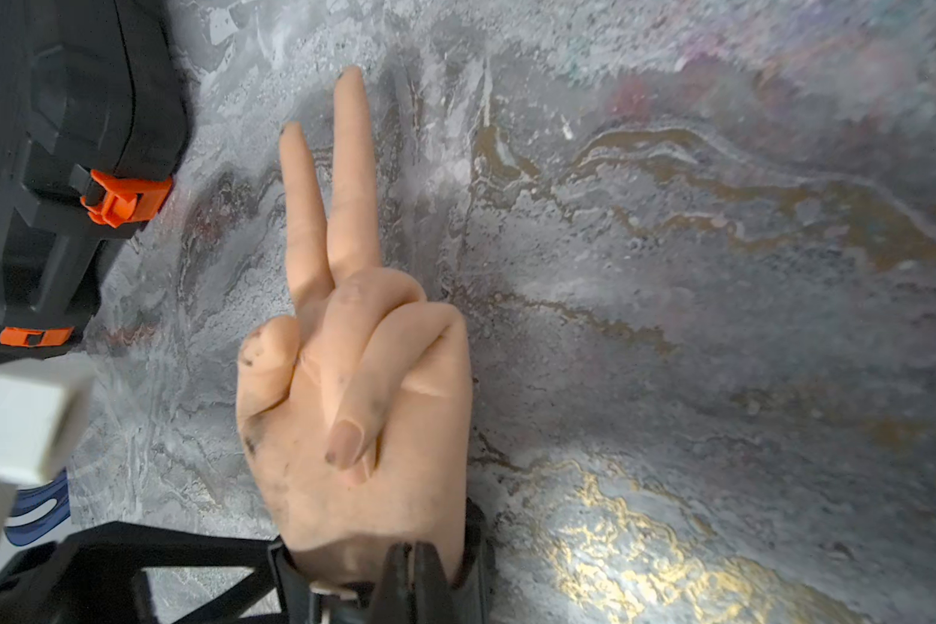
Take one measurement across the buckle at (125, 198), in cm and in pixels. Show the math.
True span ≈ 3.2 cm
Opposite edges: (123, 223), (127, 179)
Apparent span = √((127 - 123)² + (223 - 179)²) = 44 px
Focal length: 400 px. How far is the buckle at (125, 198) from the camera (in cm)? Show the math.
Distance from the camera = focal length · true span / apparent span = 400 · 3.2 / 44 = 29.1 cm
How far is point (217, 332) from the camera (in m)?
0.26
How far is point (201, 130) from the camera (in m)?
0.27
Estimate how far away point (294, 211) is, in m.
0.16
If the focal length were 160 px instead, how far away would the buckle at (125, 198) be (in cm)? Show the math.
Distance from the camera = focal length · true span / apparent span = 160 · 3.2 / 44 = 11.6 cm
